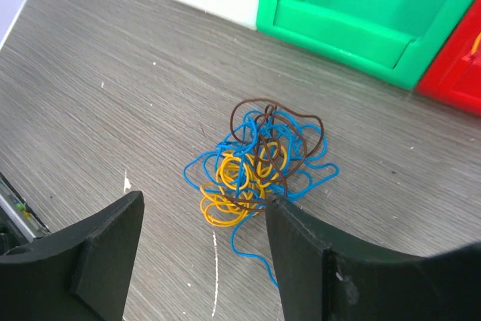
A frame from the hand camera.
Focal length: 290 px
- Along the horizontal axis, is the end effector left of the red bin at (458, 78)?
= yes
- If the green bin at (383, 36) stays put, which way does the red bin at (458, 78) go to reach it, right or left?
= left
